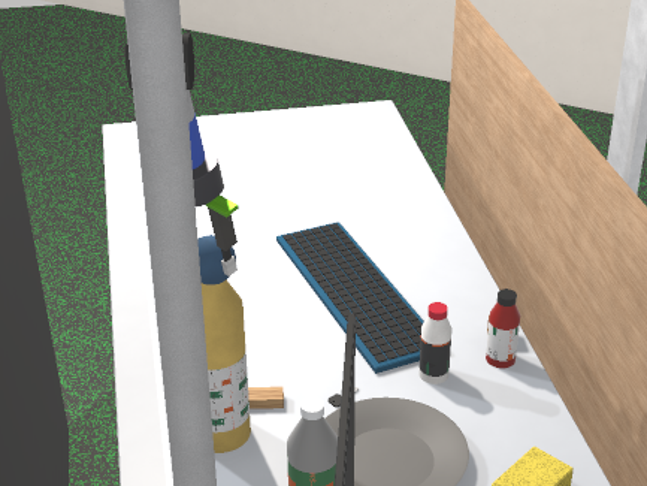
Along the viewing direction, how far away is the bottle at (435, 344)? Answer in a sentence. Seen from the camera, the bottle at (435, 344) lies at a depth of 1.67 meters.
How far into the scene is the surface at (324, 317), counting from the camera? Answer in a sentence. The estimated depth of the surface at (324, 317) from the camera is 1.86 meters.
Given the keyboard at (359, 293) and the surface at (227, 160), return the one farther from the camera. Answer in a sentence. In terms of distance to the camera, between the keyboard at (359, 293) and the surface at (227, 160) the larger belongs to the surface at (227, 160).
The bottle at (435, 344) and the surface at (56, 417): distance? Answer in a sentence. The distance of the bottle at (435, 344) from the surface at (56, 417) is about 1.32 meters.
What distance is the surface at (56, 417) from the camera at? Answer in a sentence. The distance between the lens and the surface at (56, 417) is 2.67 meters.
